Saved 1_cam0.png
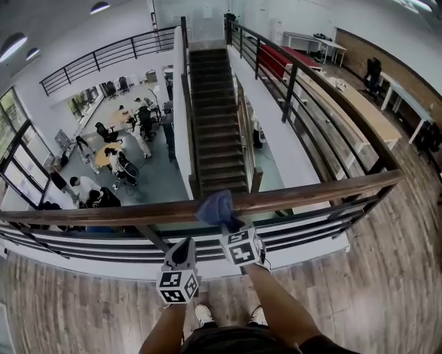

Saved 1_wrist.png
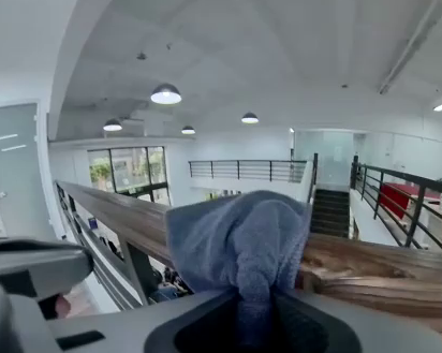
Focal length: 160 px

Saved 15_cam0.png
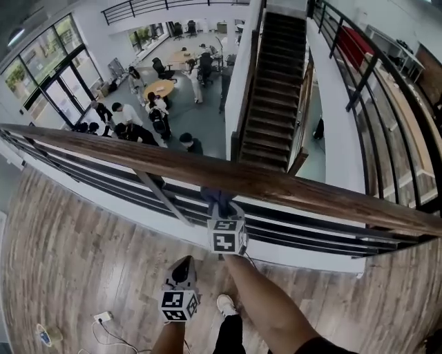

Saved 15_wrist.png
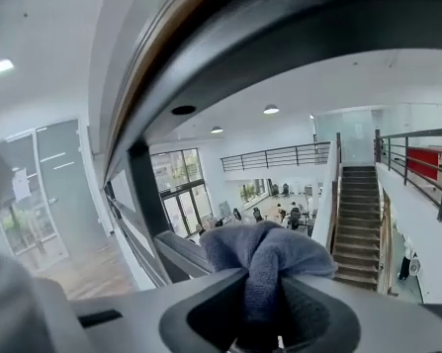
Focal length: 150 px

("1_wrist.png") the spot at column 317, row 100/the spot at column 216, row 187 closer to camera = the spot at column 317, row 100
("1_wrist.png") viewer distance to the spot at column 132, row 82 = 430 cm
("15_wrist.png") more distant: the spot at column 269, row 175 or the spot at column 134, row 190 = the spot at column 269, row 175
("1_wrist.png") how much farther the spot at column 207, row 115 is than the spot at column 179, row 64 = 351 cm
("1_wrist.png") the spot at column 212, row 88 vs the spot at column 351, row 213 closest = the spot at column 351, row 213
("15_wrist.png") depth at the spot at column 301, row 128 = 550 cm
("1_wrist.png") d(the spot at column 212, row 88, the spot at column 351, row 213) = 614 cm
